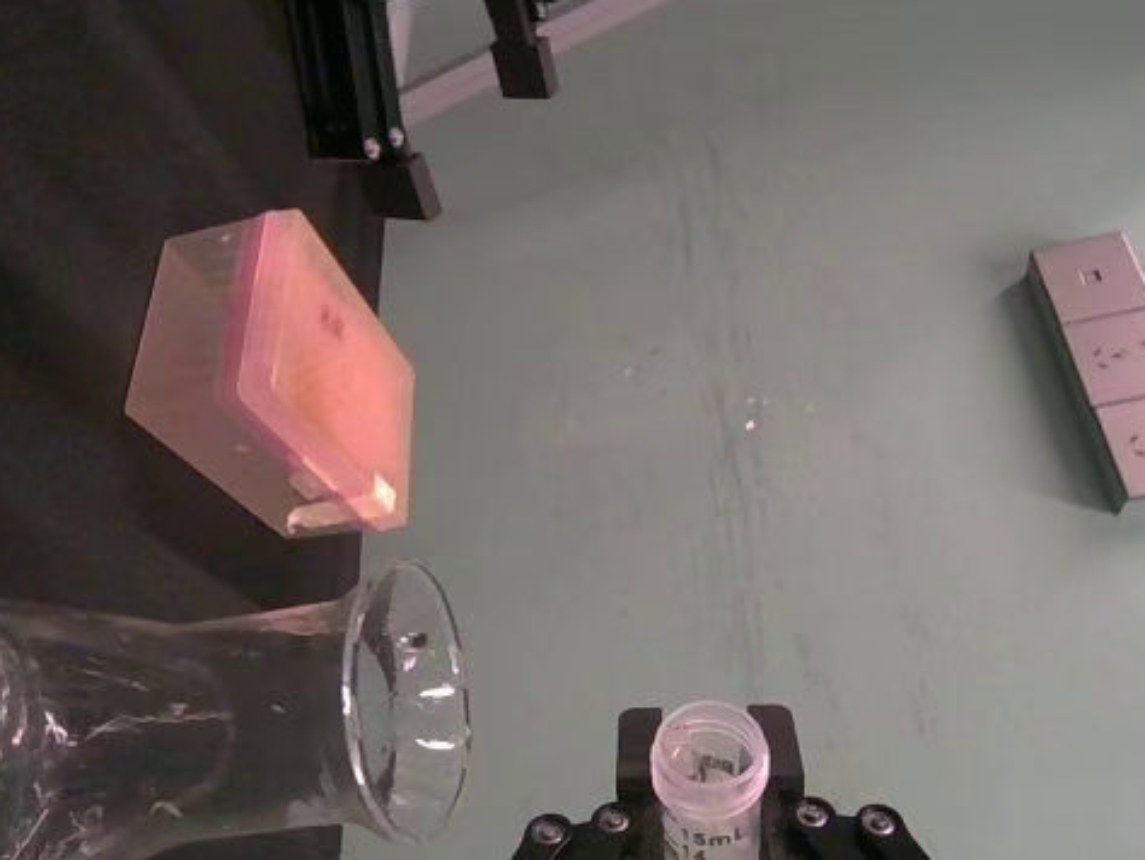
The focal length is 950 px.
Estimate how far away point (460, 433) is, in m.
0.93
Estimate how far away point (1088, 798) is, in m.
0.68
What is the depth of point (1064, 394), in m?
0.84
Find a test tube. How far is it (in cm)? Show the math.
Location: (711, 750)
Opposite edges: (663, 815), (759, 815)
Apparent size = 759 - 663 = 96 px
True size ~ 1.4 cm
Distance = focal length * true size / apparent size = 950 * 1.4 / 96 = 13.9 cm
